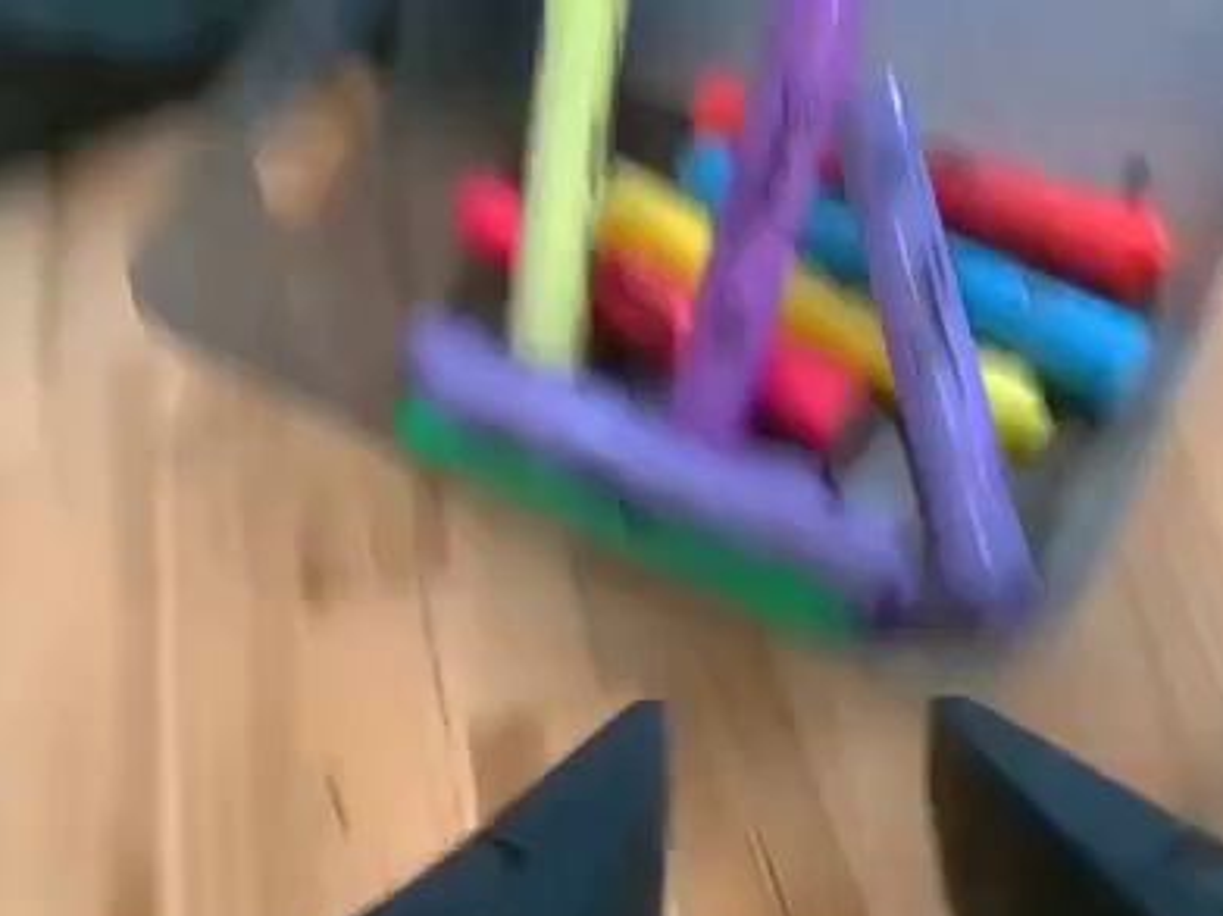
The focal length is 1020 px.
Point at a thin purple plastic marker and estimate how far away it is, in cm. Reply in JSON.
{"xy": [989, 583], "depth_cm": 17.6}
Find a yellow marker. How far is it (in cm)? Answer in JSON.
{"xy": [649, 217], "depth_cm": 22.9}
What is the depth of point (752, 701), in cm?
22.1
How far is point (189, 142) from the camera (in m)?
0.320
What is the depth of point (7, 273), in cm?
32.6
